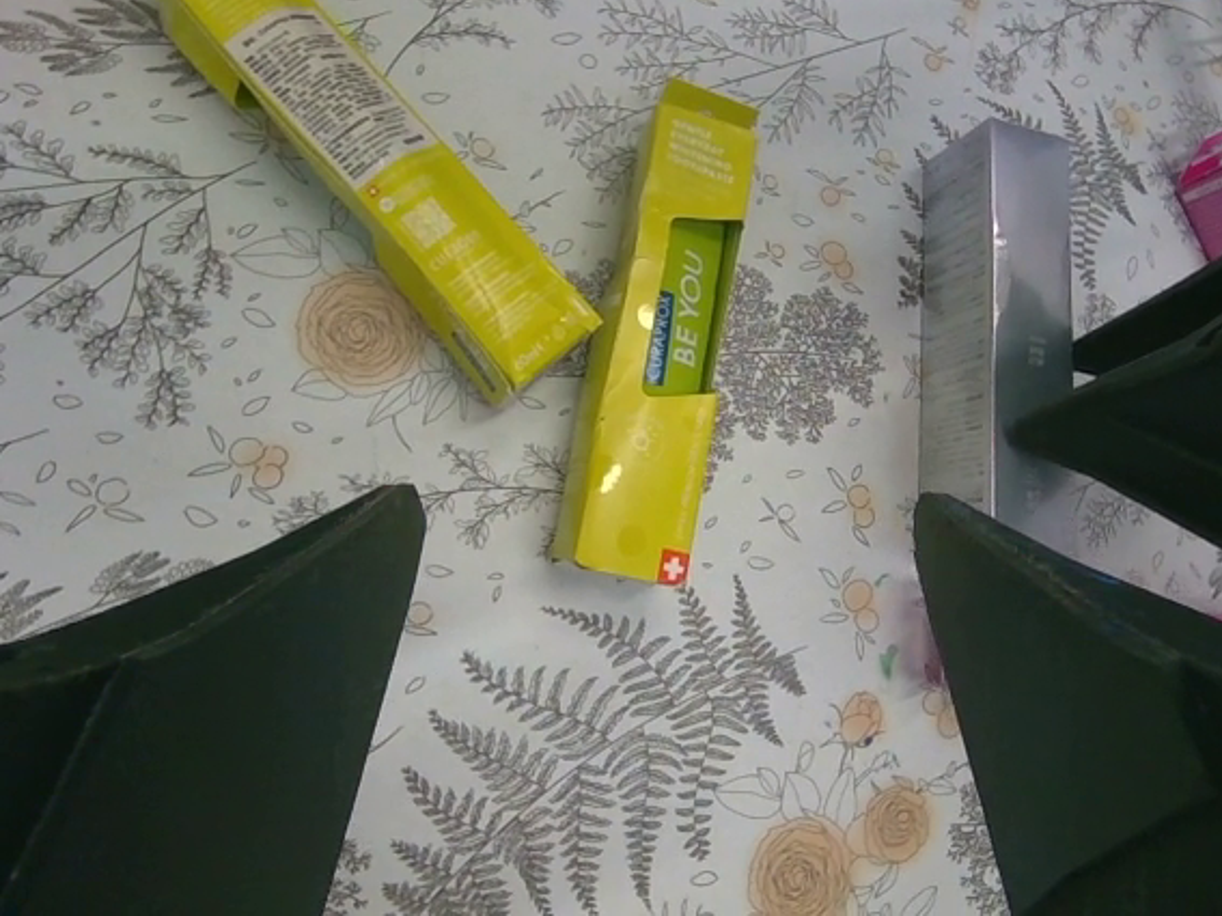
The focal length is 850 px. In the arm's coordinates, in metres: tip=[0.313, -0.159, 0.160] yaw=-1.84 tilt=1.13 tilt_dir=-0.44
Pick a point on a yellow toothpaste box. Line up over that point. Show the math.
Yellow toothpaste box: pixel (649, 404)
Spot straight below the gripper: (522, 550)
Offset right in the picture ≈ 0.031 m
Offset up in the picture ≈ 0.044 m
Picture right, in the arm's axes = (cos(yaw), sin(yaw)) = (cos(-1.84), sin(-1.84)) = (-0.266, -0.964)
Picture up, in the arm's axes = (-sin(yaw), cos(yaw)) = (0.964, -0.266)
Move = offset right × picture right + offset up × picture up = 0.031 × (-0.266, -0.964) + 0.044 × (0.964, -0.266) = (0.034, -0.042) m
New position = tip + move = (0.313, -0.159) + (0.034, -0.042) = (0.347, -0.201) m
Distance to move = √(0.034² + (-0.042)²) = 0.054 m
Already lined up (within 0.02 m)? 0.054 ≥ 0.02, so no
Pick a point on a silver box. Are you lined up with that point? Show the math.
Silver box: pixel (998, 274)
Spot straight below the gripper: (522, 550)
Offset right in the picture ≈ 0.158 m
Offset up in the picture ≈ 0.099 m
Picture right, in the arm's axes = (cos(yaw), sin(yaw)) = (cos(-1.84), sin(-1.84)) = (-0.266, -0.964)
Picture up, in the arm's axes = (-sin(yaw), cos(yaw)) = (0.964, -0.266)
Move = offset right × picture right + offset up × picture up = 0.158 × (-0.266, -0.964) + 0.099 × (0.964, -0.266) = (0.053, -0.179) m
New position = tip + move = (0.313, -0.159) + (0.053, -0.179) = (0.366, -0.338) m
Distance to move = √(0.053² + (-0.179)²) = 0.187 m
Lined up (within 0.02 m)? 0.187 ≥ 0.02, so no
